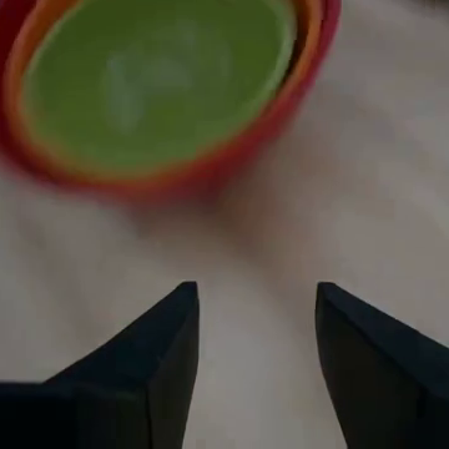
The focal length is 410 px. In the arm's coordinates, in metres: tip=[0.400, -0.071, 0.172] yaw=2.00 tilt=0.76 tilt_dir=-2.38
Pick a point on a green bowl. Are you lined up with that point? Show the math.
Green bowl: at (156, 74)
Where the gripper would land if it went straight down: (314, 342)
Offset right in the image ≈ -0.091 m
Offset up in the image ≈ 0.183 m
Image right, in the arm's axes = (cos(yaw), sin(yaw)) = (cos(2.00), sin(2.00)) = (-0.416, 0.909)
Image up, in the arm's axes = (-sin(yaw), cos(yaw)) = (-0.909, -0.416)
Move = offset right · image right + offset up · image up = -0.091 · (-0.416, 0.909) + 0.183 · (-0.909, -0.416) = (-0.128, -0.159) m
New position = tip + move = (0.400, -0.071) + (-0.128, -0.159) = (0.272, -0.230) m
Length of the move = √((-0.128)² + (-0.159)²) = 0.204 m
Lined up (within 0.02 m)? 0.204 ≥ 0.02, so no
